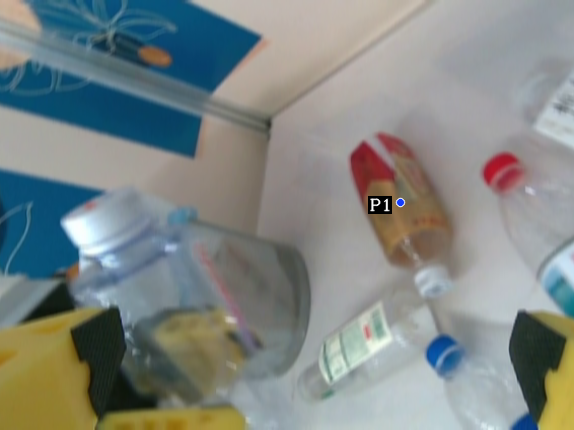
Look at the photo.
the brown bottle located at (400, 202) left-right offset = right 8.2cm
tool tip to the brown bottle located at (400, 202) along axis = 27.0cm
